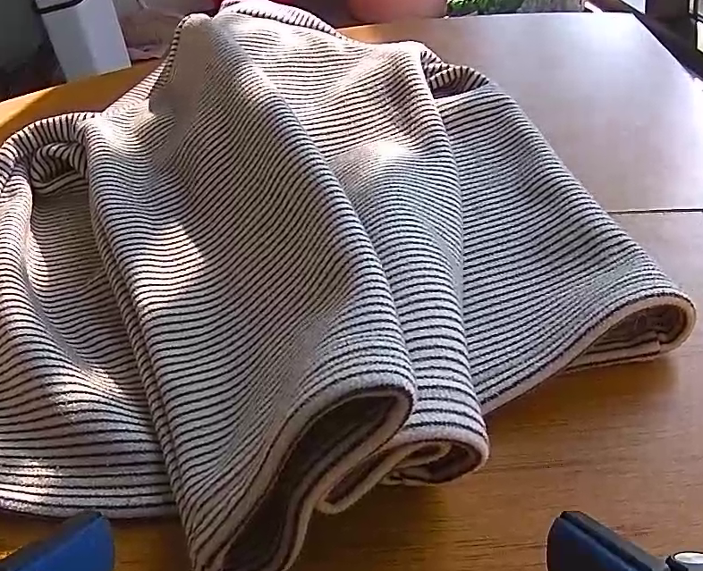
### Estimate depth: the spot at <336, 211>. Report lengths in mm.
245 millimeters

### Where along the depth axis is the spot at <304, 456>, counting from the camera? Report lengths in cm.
17.1 centimeters

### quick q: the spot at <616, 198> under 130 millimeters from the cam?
no

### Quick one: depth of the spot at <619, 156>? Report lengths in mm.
334 millimeters

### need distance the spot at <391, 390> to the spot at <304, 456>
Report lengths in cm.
3.2 centimeters

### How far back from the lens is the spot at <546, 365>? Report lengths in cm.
22.3 centimeters

